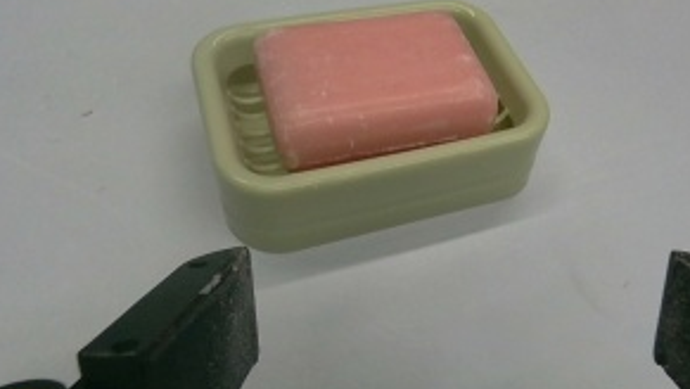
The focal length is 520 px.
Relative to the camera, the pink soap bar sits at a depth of 171 mm.
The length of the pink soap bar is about 74 mm.
